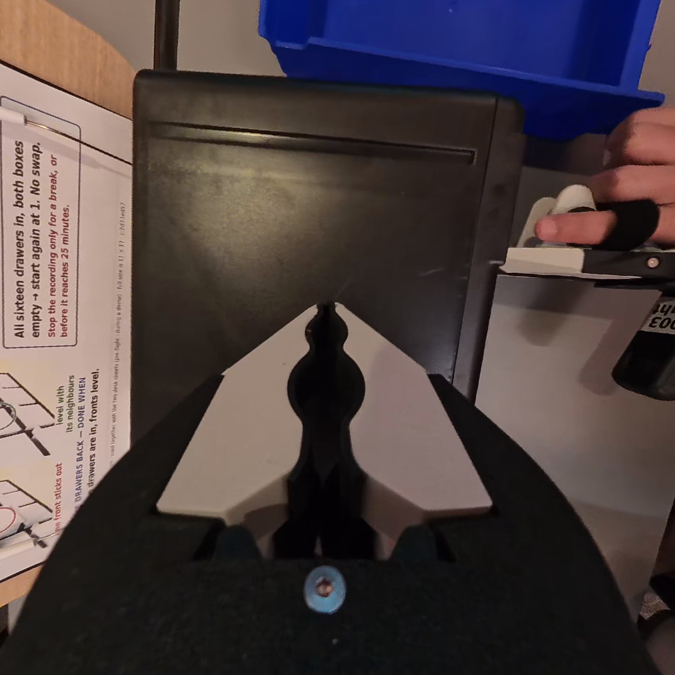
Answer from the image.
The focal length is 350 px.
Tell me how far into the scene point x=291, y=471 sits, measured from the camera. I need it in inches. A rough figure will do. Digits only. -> 3
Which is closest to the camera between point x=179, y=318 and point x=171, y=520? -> point x=171, y=520
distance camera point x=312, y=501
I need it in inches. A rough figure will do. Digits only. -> 6
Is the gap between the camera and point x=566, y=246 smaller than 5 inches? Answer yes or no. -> no
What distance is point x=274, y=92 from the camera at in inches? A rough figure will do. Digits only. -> 6
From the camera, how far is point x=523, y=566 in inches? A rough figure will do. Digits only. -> 2
